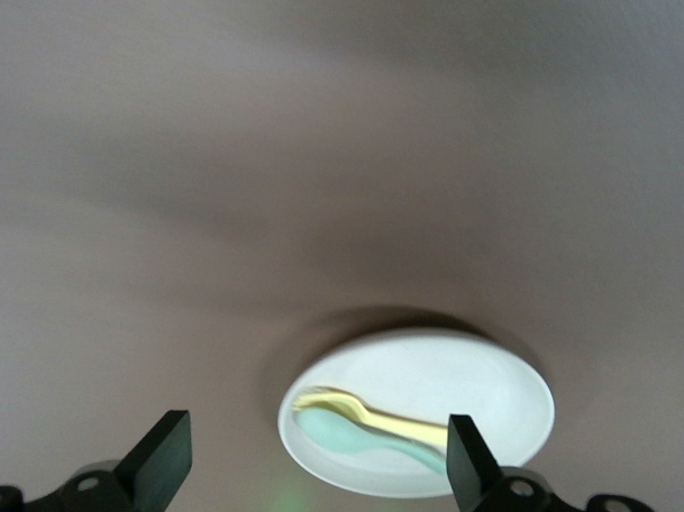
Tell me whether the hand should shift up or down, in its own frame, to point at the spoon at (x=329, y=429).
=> Down
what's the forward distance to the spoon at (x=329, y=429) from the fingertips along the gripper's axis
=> 6.3 inches
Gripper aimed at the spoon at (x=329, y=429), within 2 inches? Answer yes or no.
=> No
